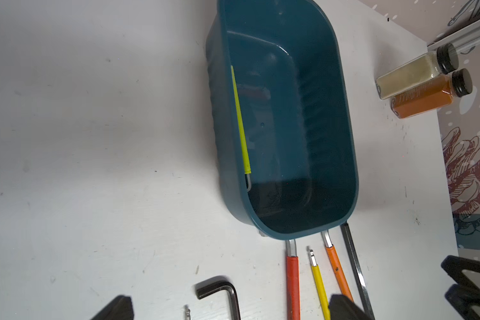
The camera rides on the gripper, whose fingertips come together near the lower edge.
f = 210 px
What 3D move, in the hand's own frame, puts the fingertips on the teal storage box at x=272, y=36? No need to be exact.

Right 54 mm, up 121 mm, forward 273 mm.

